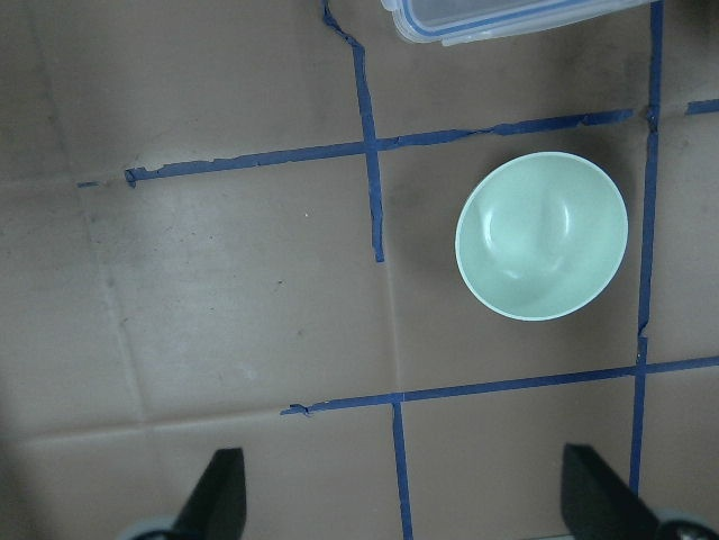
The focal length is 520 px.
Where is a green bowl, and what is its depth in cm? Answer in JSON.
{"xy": [540, 241], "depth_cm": 45.6}
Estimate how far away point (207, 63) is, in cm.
41.2
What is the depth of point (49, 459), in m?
0.51
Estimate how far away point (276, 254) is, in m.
0.46
